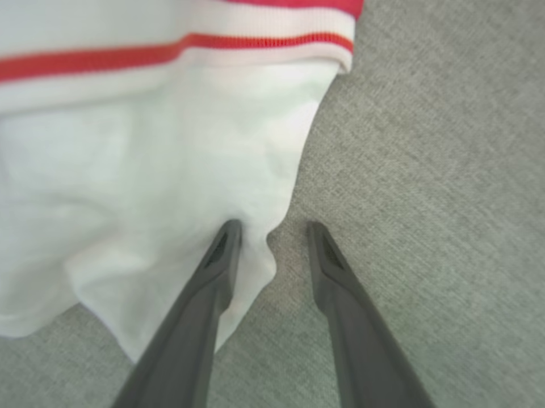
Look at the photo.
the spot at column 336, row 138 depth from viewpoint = 0.092 metres.
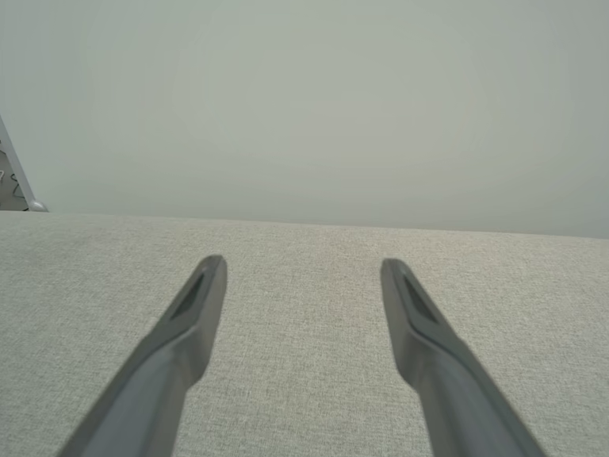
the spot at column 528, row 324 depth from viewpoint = 0.314 metres.
